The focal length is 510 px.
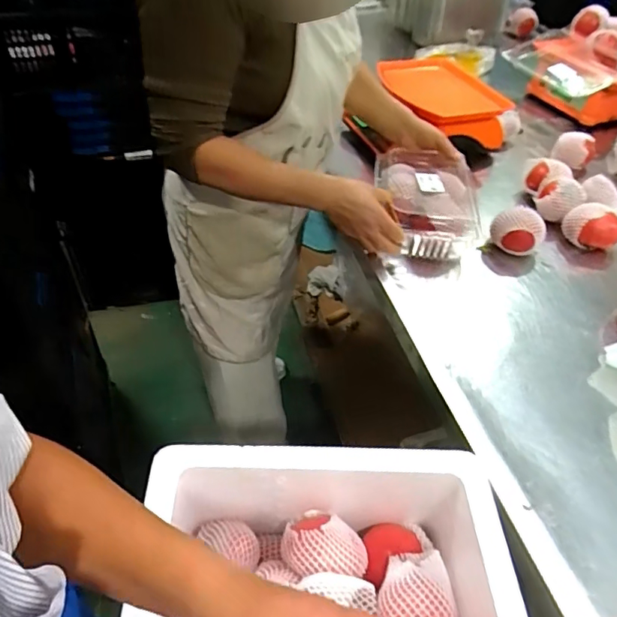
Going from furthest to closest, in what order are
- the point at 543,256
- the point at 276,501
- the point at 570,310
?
the point at 543,256 → the point at 570,310 → the point at 276,501

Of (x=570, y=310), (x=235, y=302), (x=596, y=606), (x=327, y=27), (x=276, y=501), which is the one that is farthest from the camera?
(x=235, y=302)

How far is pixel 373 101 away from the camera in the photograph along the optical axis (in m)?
0.948

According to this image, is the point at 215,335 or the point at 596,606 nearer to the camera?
the point at 596,606

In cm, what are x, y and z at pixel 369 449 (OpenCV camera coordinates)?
(6.8, 15.8, 56.4)

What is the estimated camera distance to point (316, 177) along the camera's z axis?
0.743m

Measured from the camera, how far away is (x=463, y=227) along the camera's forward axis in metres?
0.808

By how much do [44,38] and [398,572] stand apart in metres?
1.444

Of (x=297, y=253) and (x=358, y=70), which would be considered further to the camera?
(x=297, y=253)

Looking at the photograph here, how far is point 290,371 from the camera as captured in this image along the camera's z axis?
1.666m

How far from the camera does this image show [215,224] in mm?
871

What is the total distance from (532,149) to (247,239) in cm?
70.7

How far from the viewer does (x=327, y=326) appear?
1499 mm

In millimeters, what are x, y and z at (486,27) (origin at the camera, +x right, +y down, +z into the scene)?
(516, -818, 1473)

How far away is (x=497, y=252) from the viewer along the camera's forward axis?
0.876 meters

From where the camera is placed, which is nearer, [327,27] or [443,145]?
[327,27]

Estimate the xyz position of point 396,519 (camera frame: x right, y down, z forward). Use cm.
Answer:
(10.9, 26.1, 62.9)

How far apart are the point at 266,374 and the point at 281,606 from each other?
2.893ft

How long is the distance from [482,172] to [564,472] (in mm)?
701

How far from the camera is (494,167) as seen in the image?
1133mm

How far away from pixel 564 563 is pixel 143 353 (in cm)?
155.7

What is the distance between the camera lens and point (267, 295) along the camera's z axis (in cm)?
104.0

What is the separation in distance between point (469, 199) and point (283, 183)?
1.260 ft
